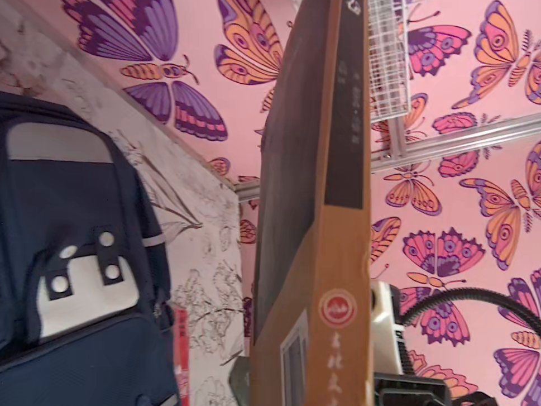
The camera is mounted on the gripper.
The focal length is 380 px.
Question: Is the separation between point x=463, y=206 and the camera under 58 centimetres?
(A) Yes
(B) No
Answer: (B)

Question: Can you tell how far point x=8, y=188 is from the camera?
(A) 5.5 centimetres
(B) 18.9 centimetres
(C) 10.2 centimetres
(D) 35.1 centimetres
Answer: (D)

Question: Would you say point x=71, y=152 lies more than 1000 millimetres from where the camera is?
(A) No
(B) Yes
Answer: (A)

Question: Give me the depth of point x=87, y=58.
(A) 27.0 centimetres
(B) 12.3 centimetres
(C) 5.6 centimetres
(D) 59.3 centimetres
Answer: (D)

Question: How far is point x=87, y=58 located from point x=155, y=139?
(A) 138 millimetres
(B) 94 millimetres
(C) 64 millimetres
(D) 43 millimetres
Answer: (A)

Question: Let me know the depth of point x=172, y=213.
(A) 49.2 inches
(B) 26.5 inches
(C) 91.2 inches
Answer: (B)

